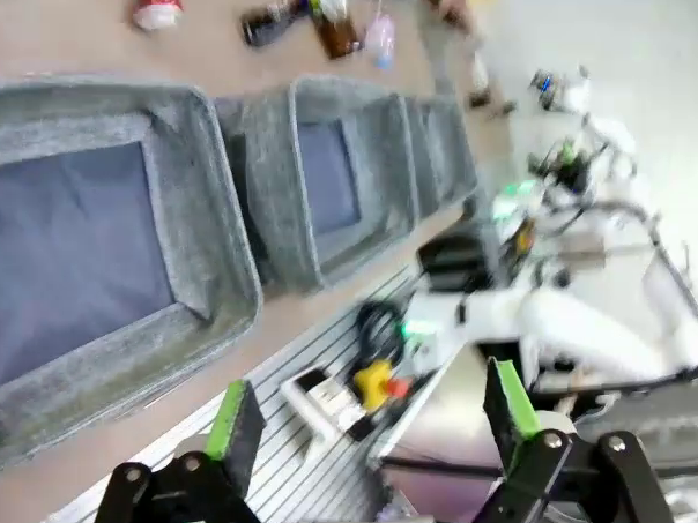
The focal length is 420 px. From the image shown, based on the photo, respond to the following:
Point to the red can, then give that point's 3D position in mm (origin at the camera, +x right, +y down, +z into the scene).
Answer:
(158, 6), at (-179, -241, 315)

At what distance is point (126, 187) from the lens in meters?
0.33

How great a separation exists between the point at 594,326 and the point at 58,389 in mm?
872

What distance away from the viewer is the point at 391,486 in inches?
29.45

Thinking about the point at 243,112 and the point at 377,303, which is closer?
the point at 243,112

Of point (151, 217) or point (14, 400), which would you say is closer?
point (14, 400)

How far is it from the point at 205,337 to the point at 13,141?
23.9cm

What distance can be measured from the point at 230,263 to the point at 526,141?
3.34 metres

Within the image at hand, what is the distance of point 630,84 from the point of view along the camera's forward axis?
2.55 metres

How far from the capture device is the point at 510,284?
1.98 metres

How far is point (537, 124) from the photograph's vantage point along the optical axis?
119.88 inches

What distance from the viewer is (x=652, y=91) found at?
8.100 ft

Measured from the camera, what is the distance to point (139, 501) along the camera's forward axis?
79 millimetres

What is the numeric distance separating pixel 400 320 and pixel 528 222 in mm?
1574

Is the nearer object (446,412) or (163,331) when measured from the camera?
(163,331)

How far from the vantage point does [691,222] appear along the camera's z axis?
8.402 feet

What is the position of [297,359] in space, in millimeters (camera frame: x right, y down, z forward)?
(-88, 167, 699)

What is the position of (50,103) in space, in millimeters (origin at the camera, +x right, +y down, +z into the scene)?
(-225, -120, 243)
